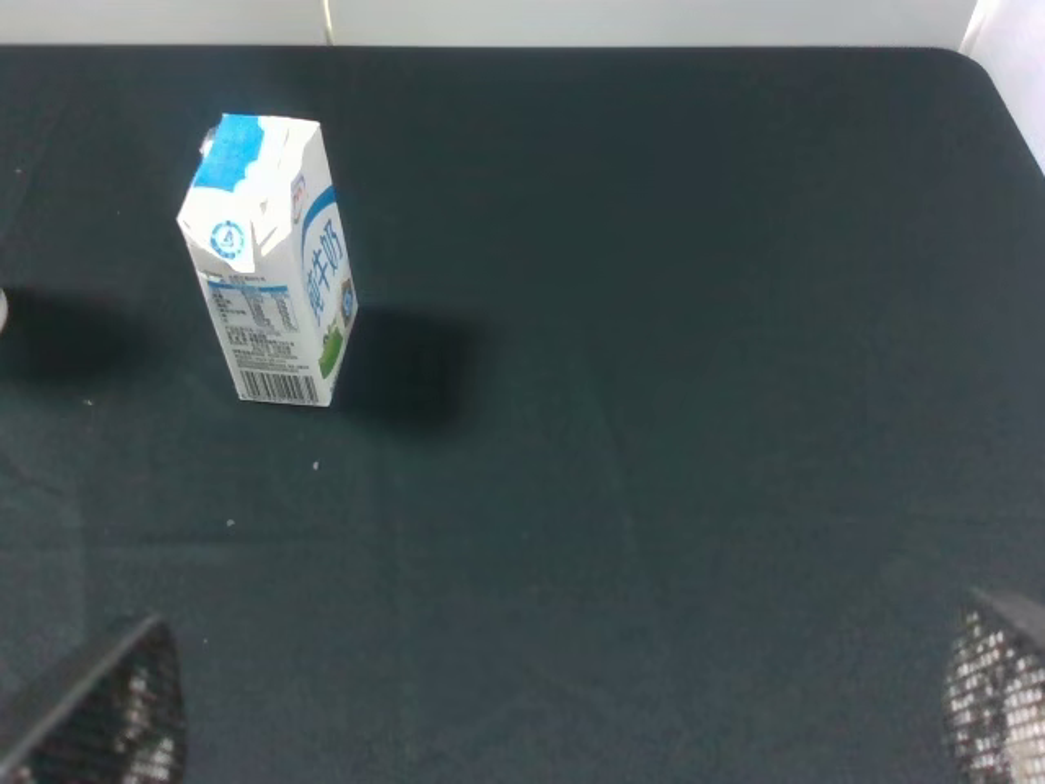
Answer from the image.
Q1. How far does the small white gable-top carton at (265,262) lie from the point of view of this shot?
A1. about 38 centimeters

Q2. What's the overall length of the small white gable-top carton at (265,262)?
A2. about 13 centimeters

